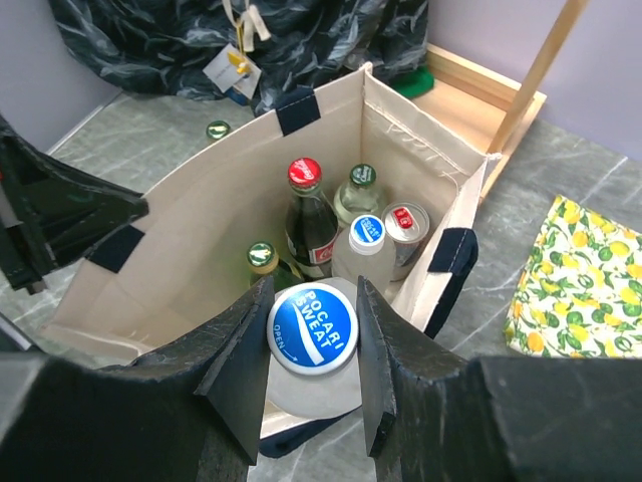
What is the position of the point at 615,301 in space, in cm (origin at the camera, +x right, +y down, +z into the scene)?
(37.2, 8.2, 50.6)

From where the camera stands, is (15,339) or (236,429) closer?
(236,429)

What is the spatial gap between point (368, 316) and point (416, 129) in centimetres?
27.9

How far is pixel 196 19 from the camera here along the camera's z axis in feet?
1.79

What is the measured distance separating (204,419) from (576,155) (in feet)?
2.30

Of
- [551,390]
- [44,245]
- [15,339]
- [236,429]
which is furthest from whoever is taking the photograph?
[15,339]

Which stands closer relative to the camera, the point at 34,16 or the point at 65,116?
the point at 34,16

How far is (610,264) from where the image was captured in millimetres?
527

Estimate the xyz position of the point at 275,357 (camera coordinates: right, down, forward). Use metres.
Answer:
(-0.016, 0.037, 0.121)

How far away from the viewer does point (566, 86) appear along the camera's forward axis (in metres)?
0.58

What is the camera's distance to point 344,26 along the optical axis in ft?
1.76

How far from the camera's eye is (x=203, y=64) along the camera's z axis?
2.071ft

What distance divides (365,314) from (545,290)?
19.37 inches

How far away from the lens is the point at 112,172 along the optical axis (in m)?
0.62

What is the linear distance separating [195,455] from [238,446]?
0.02m

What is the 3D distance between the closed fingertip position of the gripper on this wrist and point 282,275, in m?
0.26

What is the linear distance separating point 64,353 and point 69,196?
0.37 metres

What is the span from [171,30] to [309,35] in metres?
0.20

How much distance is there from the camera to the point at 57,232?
24.0cm

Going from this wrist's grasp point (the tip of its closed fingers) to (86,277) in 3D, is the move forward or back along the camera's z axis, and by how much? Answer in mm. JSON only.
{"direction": "forward", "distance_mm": 124}

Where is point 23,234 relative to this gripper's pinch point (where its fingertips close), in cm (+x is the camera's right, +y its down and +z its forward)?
(-16.6, -2.1, 6.9)

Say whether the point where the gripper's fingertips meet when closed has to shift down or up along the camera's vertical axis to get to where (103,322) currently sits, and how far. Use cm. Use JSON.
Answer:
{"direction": "down", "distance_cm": 4.5}

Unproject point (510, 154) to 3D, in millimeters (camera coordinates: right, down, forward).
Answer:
(256, -119, 553)

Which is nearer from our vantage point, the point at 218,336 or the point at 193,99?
the point at 218,336

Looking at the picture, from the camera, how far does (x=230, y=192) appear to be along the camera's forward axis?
1.176ft

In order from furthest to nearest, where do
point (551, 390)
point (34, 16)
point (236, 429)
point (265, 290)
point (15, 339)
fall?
1. point (34, 16)
2. point (15, 339)
3. point (265, 290)
4. point (236, 429)
5. point (551, 390)

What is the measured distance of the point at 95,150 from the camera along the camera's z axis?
0.64 m
